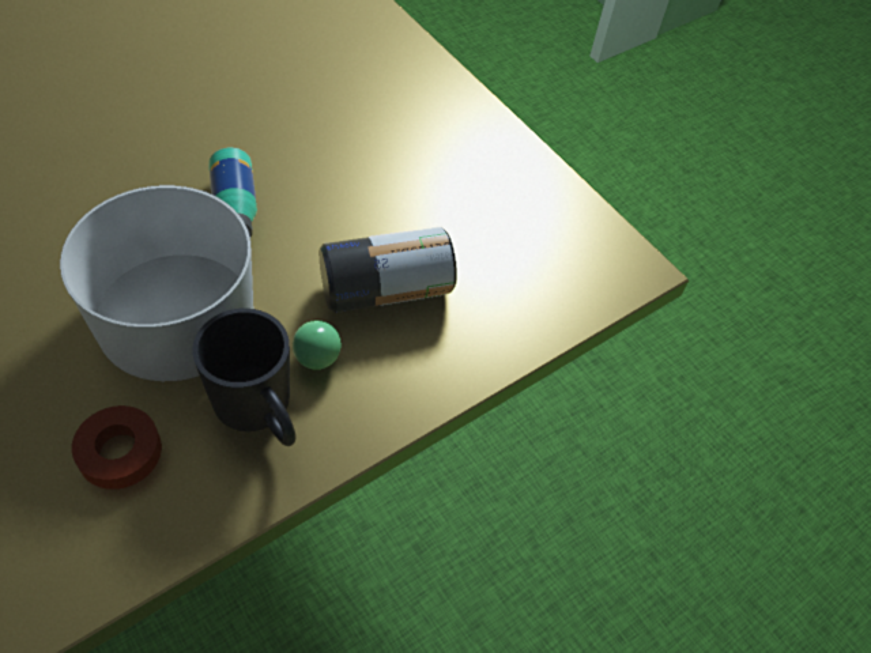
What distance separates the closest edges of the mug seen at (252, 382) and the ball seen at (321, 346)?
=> ~14 millimetres
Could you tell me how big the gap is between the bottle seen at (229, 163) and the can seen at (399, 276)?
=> ~77 millimetres
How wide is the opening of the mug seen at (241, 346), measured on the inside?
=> ~69 millimetres
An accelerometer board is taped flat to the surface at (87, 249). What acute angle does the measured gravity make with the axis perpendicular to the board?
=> ~86 degrees
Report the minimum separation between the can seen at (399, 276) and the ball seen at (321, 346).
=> ~19 millimetres
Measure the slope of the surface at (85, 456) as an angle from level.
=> ~0 degrees
